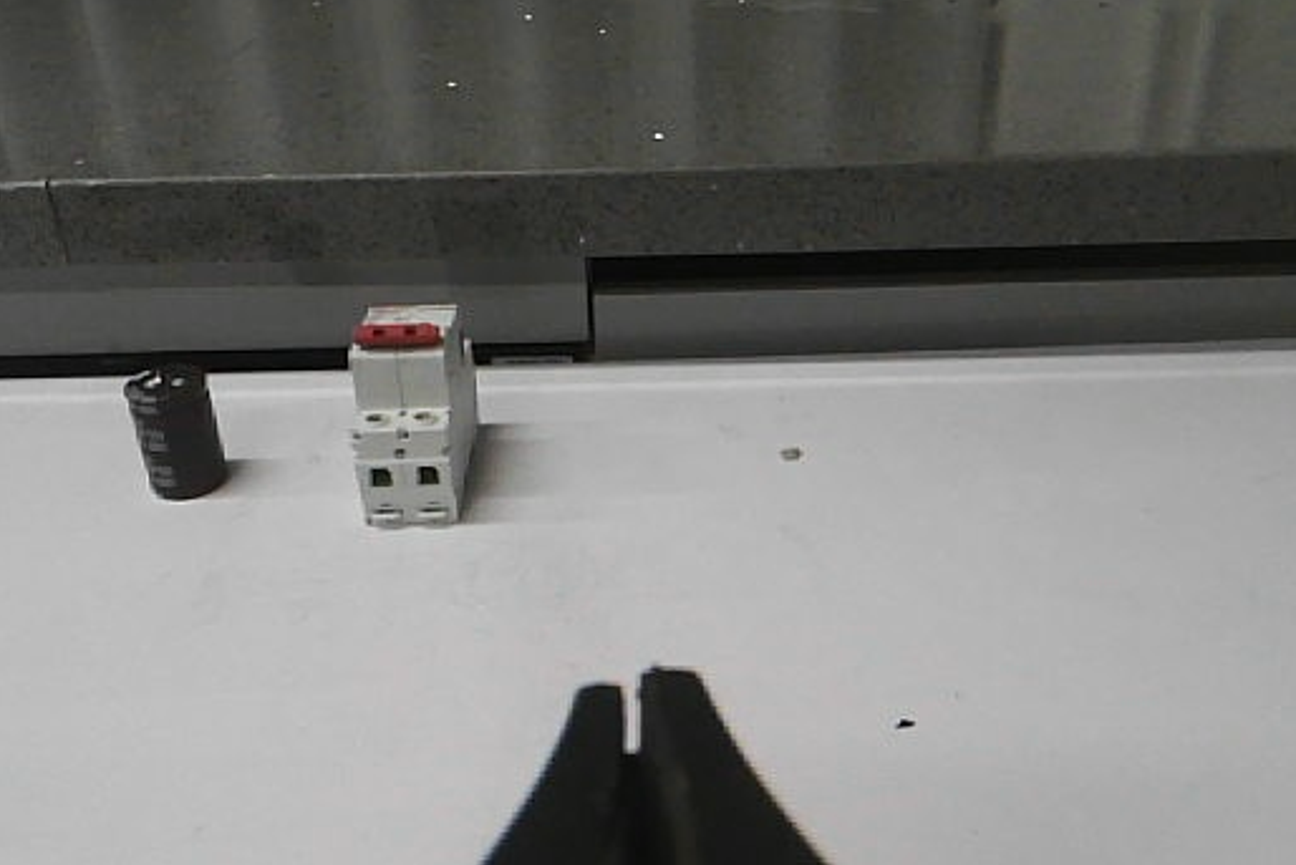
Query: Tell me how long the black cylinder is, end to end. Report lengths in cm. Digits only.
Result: 5.1
